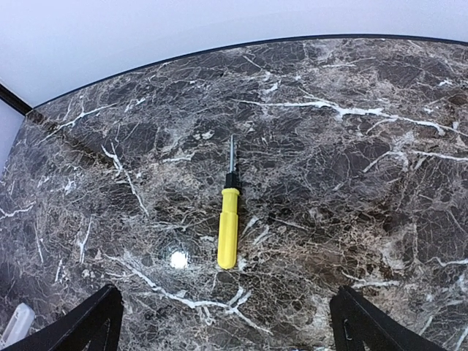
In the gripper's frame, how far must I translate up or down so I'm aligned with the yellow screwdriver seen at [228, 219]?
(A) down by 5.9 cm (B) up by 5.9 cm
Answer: (A) down by 5.9 cm
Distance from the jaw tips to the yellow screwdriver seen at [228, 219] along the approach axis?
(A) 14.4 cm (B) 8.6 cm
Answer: (A) 14.4 cm
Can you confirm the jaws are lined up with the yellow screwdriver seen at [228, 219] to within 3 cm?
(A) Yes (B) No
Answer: (B) No
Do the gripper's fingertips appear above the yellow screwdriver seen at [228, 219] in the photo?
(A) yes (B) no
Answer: (B) no
